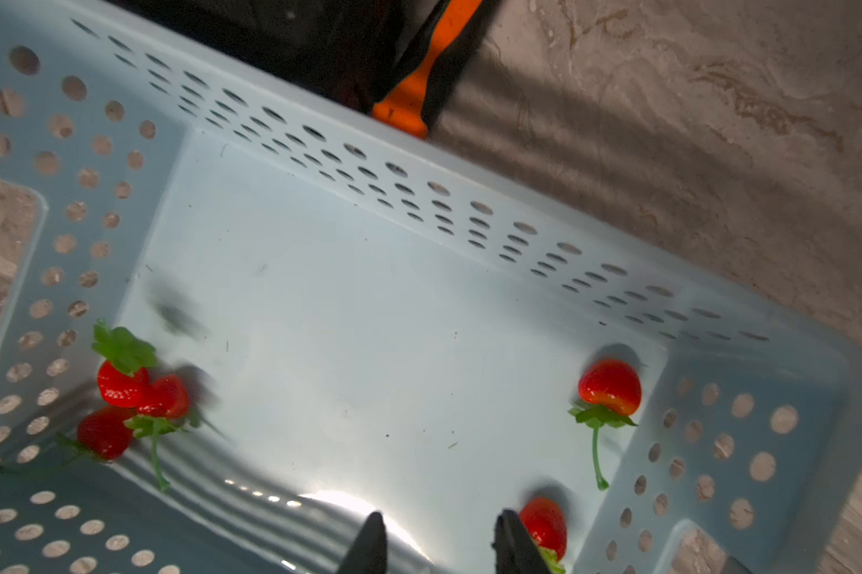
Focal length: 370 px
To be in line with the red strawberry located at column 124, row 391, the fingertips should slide 16.4 cm left.
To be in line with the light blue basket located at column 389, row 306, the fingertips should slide 3.1 cm left.
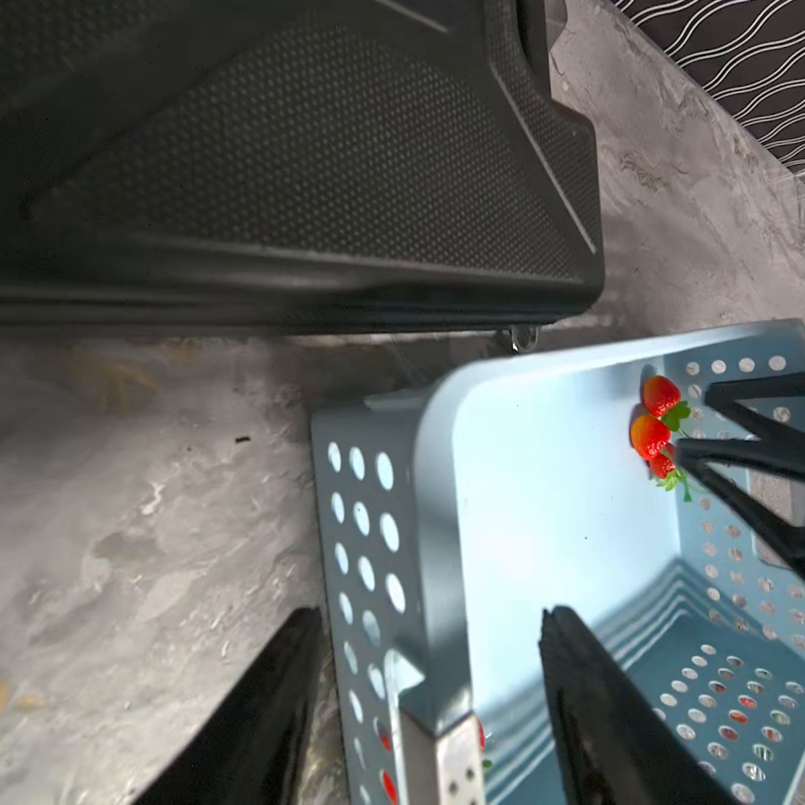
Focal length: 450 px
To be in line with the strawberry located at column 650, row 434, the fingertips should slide 13.7 cm right.
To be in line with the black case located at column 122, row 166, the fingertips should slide 5.2 cm left.
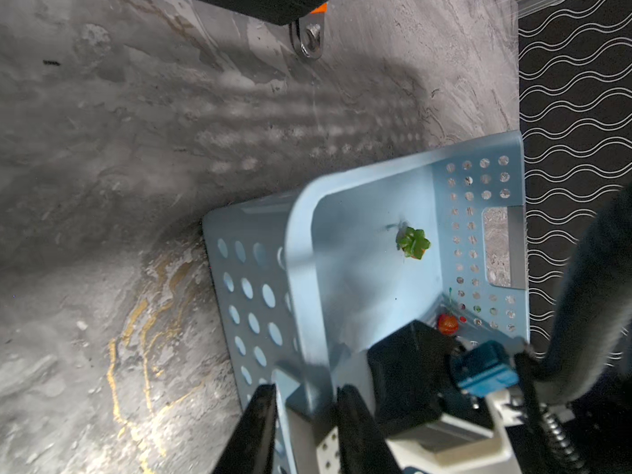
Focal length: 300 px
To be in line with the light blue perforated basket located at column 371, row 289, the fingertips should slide 5.0 cm right.
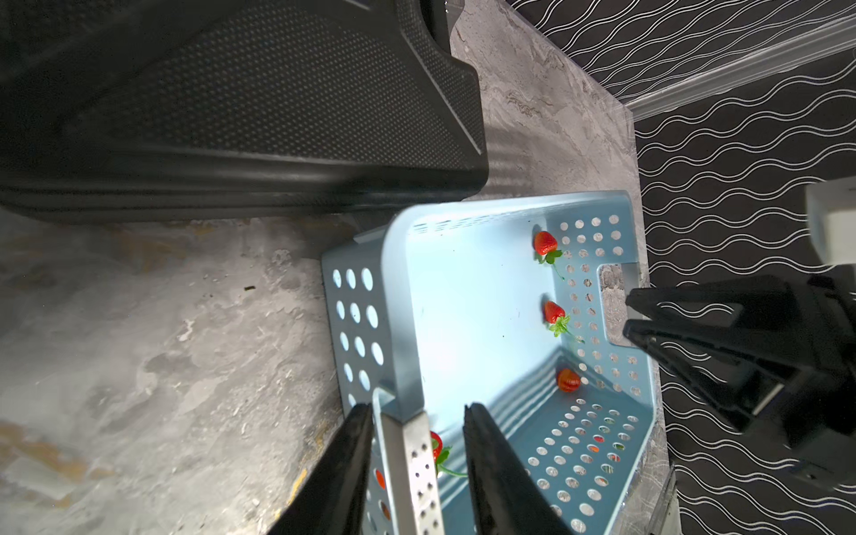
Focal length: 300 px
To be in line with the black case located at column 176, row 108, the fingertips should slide 6.5 cm left.
